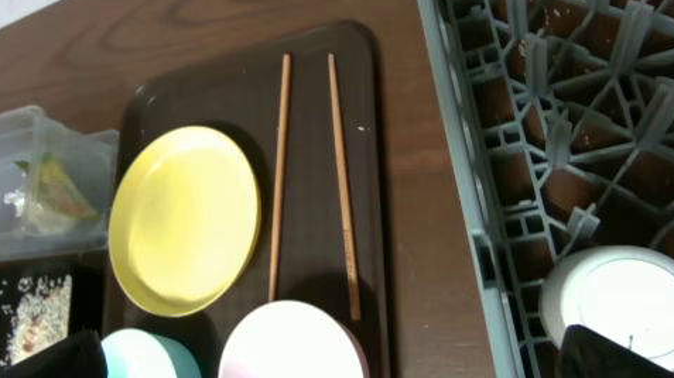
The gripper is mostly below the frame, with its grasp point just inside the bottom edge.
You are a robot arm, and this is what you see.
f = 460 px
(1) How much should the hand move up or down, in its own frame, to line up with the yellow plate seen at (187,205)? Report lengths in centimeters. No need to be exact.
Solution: Down: 12 centimetres
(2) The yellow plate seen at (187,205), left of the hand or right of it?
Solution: Left
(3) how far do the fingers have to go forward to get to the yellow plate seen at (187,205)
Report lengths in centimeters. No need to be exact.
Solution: Around 34 centimetres
